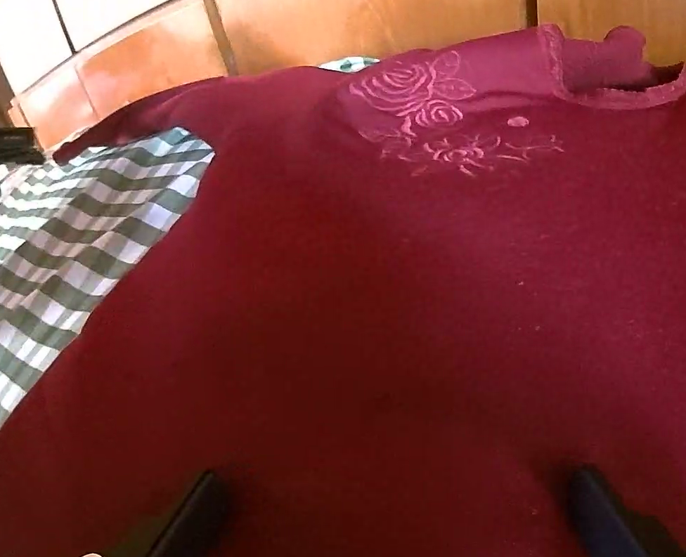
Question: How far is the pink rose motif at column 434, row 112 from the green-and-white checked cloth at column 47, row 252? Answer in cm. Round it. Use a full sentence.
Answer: In the real scene, the pink rose motif at column 434, row 112 and the green-and-white checked cloth at column 47, row 252 are separated by 32 cm, point to point.

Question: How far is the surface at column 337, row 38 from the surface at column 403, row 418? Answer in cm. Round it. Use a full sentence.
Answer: In the real scene, the surface at column 337, row 38 and the surface at column 403, row 418 are separated by 54 cm, point to point.

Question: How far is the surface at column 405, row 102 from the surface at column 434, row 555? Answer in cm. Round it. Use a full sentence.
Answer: In the real scene, the surface at column 405, row 102 and the surface at column 434, row 555 are separated by 22 cm, point to point.

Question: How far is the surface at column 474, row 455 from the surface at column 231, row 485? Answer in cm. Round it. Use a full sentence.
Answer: In the real scene, the surface at column 474, row 455 and the surface at column 231, row 485 are separated by 7 cm, point to point.

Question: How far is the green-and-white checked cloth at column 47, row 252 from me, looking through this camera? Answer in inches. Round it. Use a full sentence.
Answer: The depth of the green-and-white checked cloth at column 47, row 252 is 12 in.

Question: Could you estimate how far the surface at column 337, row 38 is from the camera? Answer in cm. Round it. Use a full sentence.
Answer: The surface at column 337, row 38 has a depth from the camera of 51 cm.

